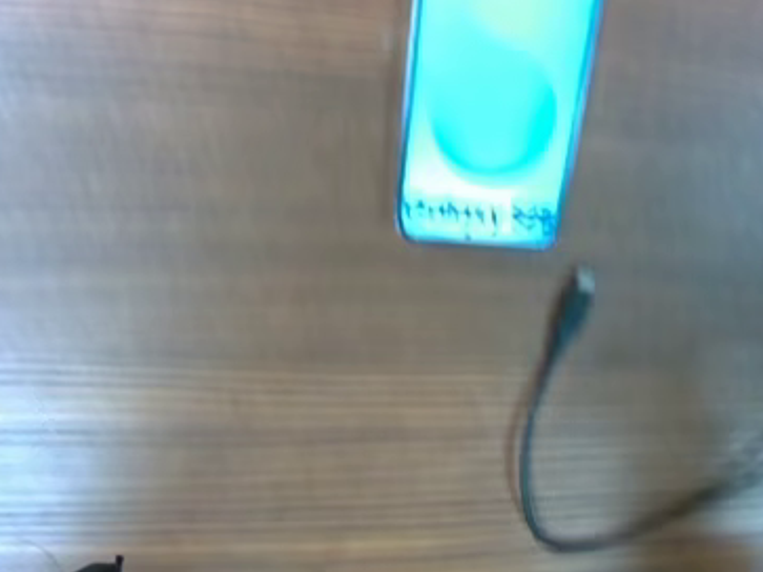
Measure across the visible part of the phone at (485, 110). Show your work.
Physical size ≈ 7.1 cm
Edges: (403, 105), (581, 117)
Size in pixels = sqrt((581 - 403)^2 + (117 - 105)^2) = 178 px
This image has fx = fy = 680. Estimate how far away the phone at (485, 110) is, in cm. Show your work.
Depth = focal length * physical size / size in pixels = 680 * 7.1 / 178 = 27.1 cm
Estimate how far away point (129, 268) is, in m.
0.27
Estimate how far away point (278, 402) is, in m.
0.30
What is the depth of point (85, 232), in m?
0.26
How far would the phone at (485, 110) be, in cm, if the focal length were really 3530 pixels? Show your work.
Depth = focal length * physical size / size in pixels = 3530 * 7.1 / 178 = 140.8 cm
